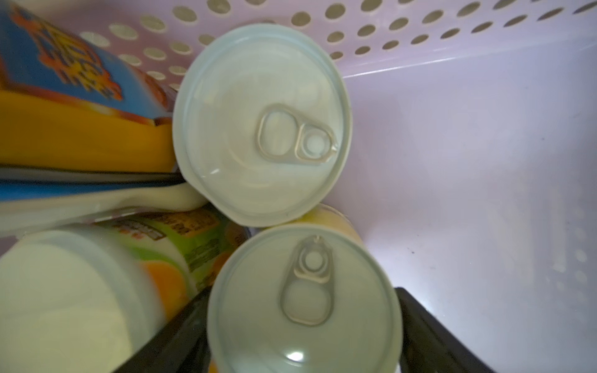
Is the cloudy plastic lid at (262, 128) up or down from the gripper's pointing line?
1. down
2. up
2

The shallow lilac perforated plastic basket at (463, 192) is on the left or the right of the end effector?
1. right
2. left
1

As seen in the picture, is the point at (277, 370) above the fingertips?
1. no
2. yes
1

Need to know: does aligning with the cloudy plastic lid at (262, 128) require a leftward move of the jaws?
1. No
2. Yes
2

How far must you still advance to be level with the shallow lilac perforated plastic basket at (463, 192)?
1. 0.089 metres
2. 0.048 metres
2

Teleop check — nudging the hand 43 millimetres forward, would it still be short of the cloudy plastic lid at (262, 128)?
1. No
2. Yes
1

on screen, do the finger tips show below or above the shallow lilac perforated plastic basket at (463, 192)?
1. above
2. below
2

